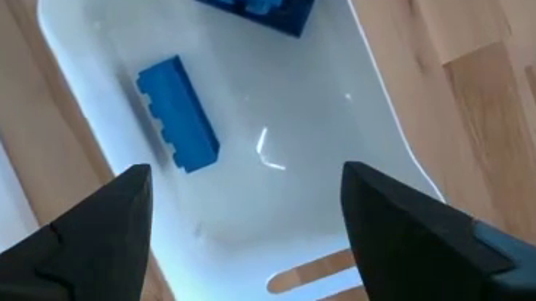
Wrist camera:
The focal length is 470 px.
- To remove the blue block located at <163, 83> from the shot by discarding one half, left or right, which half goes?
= left
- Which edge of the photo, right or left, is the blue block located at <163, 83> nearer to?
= left
